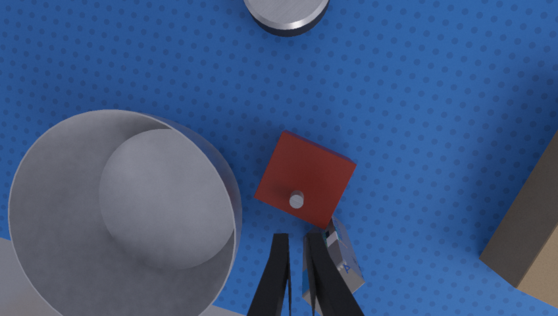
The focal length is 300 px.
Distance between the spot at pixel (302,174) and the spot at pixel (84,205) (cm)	24
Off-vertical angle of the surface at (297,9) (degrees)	90
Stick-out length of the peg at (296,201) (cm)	2
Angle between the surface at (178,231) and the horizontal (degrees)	0
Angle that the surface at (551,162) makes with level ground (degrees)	90
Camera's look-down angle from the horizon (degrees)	81
